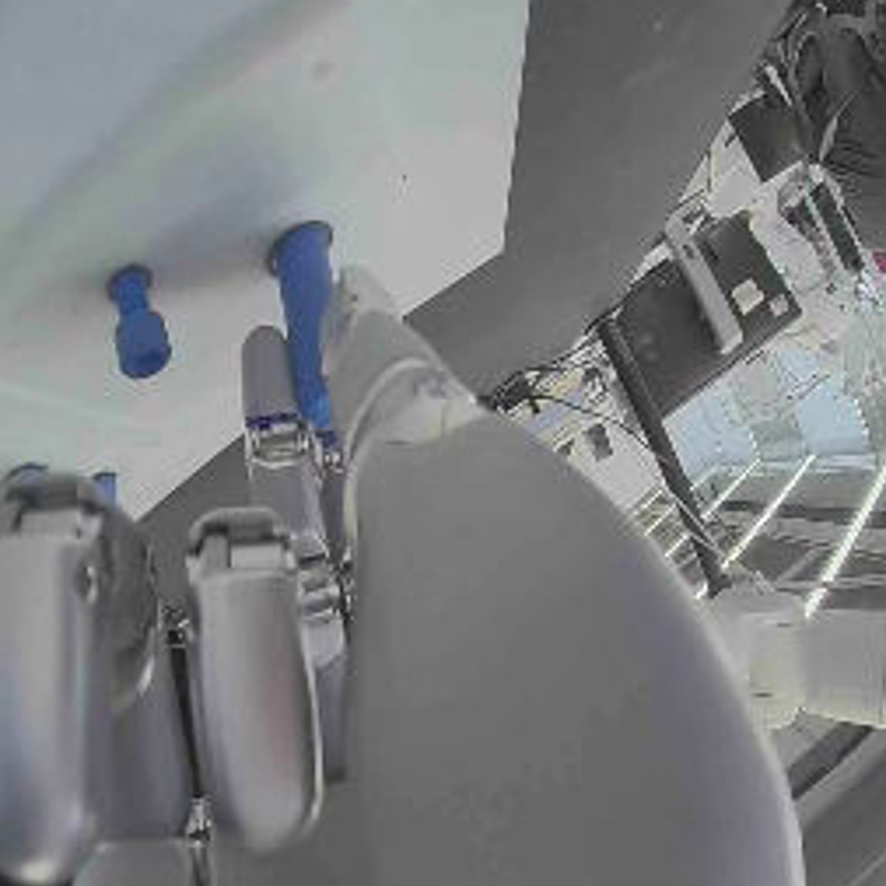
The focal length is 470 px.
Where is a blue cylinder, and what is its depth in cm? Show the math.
Position in the image: (138, 334)
Edges: (127, 267), (149, 377)
Span in pixels = sqrt((149 - 127)^2 + (377 - 267)^2) = 112 px
Actual span ≈ 2.4 cm
Depth = focal length * actual span / span in pixels = 470 * 2.4 / 112 = 10.1 cm
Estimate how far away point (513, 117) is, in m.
0.147
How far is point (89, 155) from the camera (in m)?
0.067
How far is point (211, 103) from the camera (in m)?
0.078
